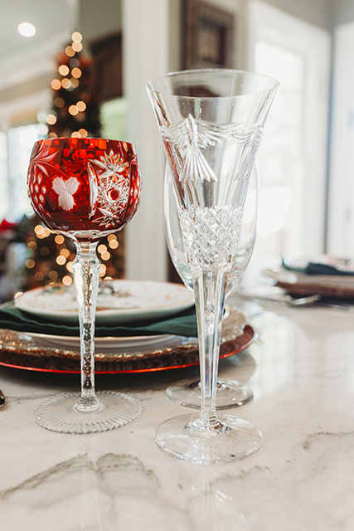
In the comparison of the clear crystal champagne flute at (210, 225) and the red cut crystal wine glass, the larger is the clear crystal champagne flute.
The camera depth at the clear crystal champagne flute at (210, 225) is 0.53 m.
